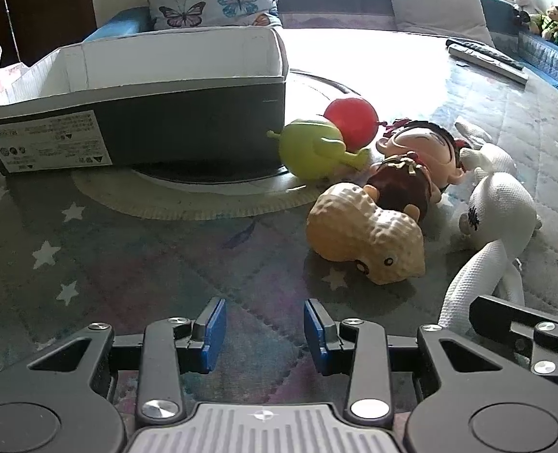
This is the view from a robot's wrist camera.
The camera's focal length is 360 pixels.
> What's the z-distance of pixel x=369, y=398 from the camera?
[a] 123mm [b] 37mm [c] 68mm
[c]
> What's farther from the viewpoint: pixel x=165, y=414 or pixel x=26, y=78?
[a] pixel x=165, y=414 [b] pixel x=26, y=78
[b]
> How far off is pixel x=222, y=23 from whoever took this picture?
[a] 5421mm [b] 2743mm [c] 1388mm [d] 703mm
[c]
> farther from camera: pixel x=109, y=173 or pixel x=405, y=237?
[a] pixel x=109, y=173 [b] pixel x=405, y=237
[a]
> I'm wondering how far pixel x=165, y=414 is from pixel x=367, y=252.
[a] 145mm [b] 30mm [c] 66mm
[a]
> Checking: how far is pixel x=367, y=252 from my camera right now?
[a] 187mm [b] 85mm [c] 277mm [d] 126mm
[a]
